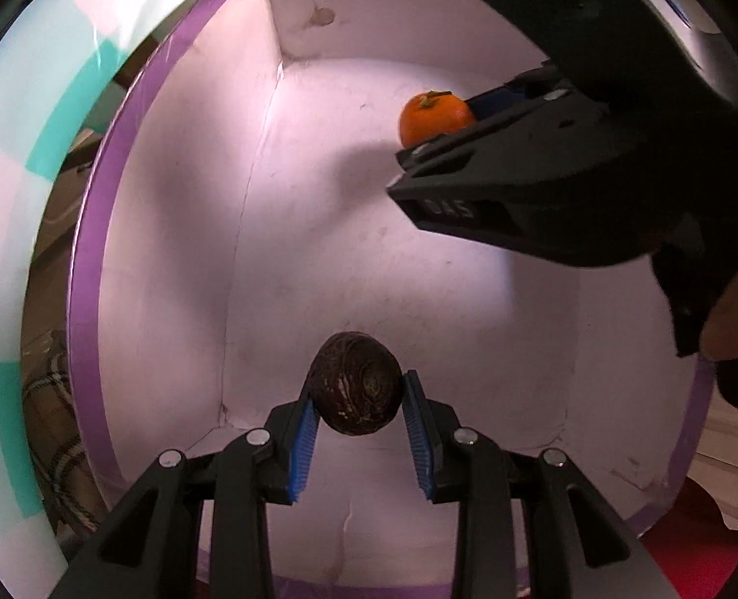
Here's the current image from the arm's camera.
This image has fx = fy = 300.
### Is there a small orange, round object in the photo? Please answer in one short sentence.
Yes, a small orange, round object is visible.

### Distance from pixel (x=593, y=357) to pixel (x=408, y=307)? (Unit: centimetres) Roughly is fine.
13 cm

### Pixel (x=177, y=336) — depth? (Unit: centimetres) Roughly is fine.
12 cm

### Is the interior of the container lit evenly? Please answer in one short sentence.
No, the interior has brighter patches and soft shadows.

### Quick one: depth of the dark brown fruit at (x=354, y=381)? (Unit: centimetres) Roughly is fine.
10 cm

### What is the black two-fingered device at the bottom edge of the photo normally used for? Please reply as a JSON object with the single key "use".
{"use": "gripping and picking up objects"}

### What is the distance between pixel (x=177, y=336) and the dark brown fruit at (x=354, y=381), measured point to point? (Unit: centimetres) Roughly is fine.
9 cm

